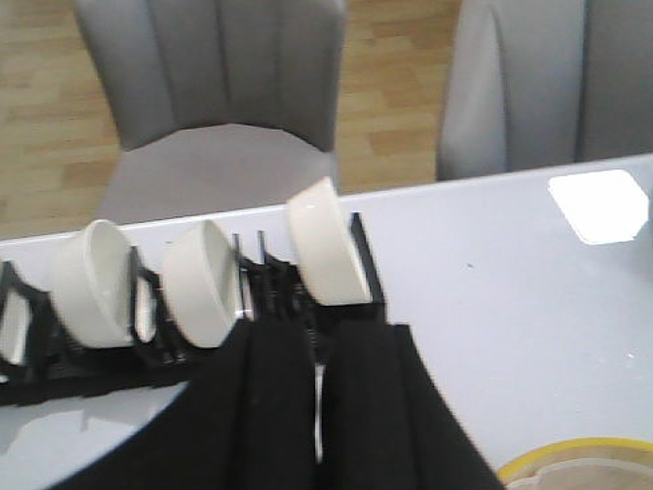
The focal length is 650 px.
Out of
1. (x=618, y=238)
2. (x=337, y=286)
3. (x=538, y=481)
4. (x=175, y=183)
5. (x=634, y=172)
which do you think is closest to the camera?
(x=538, y=481)

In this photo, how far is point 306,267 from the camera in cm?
55.7

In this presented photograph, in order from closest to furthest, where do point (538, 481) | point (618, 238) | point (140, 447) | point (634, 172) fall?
point (140, 447) < point (538, 481) < point (618, 238) < point (634, 172)

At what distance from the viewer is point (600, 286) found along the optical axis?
26.55 inches

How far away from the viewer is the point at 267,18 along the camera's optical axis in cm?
125.7

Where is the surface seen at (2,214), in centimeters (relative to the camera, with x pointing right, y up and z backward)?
(-99.7, 9.5, -201.4)

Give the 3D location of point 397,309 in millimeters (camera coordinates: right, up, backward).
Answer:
(71, -64, -659)

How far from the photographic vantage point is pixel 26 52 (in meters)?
2.768

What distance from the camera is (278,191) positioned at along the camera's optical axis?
1229mm

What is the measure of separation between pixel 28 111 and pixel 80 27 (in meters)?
1.410

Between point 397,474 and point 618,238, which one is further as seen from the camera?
point 618,238

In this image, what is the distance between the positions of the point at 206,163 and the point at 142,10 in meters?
0.313

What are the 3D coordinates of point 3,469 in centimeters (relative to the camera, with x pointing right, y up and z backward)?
(-26.5, -18.4, -54.6)

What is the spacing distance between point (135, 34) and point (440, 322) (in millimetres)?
899

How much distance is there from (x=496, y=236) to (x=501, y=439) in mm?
246

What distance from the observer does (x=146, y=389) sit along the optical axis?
0.598 m

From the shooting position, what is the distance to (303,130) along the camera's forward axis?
4.383ft

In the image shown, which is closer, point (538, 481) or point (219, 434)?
point (219, 434)

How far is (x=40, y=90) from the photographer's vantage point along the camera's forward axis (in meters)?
2.546

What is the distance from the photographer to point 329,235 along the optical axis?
1.781 ft

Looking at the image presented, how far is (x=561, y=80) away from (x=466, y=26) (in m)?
0.167

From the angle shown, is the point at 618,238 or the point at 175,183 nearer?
the point at 618,238

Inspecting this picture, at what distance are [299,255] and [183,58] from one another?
0.896 m
